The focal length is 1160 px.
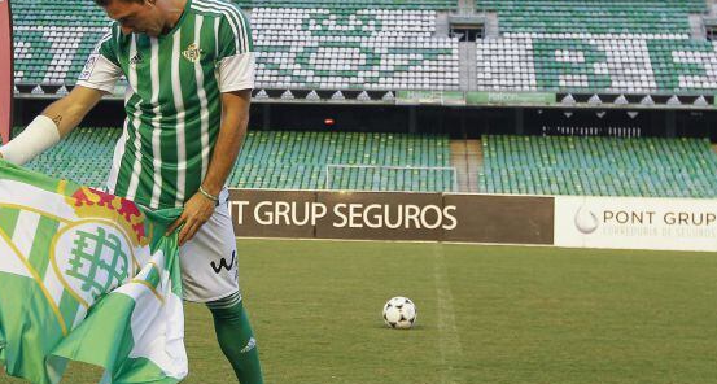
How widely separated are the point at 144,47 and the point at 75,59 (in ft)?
134

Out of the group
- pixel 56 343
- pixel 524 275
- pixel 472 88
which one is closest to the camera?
pixel 56 343

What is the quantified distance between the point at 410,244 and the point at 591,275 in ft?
25.5

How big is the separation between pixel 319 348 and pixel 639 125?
125 feet

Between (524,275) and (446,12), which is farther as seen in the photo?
(446,12)

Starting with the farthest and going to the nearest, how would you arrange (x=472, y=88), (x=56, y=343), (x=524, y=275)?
1. (x=472, y=88)
2. (x=524, y=275)
3. (x=56, y=343)

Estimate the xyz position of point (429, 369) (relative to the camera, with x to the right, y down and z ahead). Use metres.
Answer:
(0.50, 1.25, 8.18)

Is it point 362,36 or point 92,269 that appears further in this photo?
point 362,36

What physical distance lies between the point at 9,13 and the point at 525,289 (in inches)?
331

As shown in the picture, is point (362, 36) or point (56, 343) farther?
point (362, 36)

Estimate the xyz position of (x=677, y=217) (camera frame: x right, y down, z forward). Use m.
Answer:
(6.83, 0.54, 24.85)

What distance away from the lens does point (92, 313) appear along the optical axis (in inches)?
190

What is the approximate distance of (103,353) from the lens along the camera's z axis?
4639 millimetres

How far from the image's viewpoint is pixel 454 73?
4370 centimetres

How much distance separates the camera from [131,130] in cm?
531

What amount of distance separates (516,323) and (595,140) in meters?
34.1

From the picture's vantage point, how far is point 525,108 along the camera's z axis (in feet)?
150

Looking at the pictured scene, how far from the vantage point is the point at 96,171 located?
4094cm

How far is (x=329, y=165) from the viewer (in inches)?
1597

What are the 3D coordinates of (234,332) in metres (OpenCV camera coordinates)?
(-0.59, 0.67, 5.49)

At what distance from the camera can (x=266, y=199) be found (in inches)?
1013

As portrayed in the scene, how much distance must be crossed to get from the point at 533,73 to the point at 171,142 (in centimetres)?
3926

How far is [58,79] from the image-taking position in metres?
43.5
